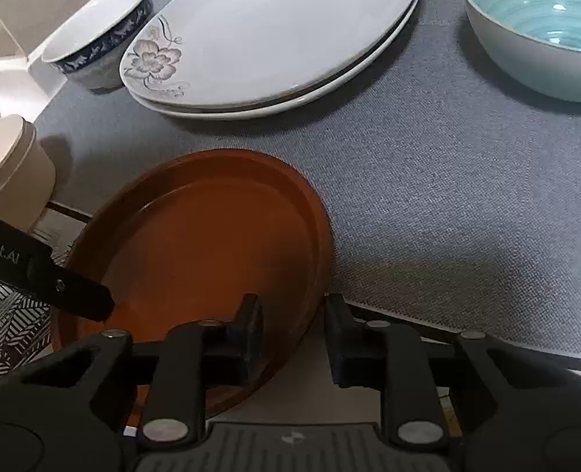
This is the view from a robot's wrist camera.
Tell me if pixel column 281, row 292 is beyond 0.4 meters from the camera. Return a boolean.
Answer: False
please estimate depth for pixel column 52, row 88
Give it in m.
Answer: 0.395
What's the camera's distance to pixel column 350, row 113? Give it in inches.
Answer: 8.9
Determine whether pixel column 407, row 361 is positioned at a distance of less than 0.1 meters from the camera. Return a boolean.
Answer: True
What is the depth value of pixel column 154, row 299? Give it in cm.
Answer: 18.4
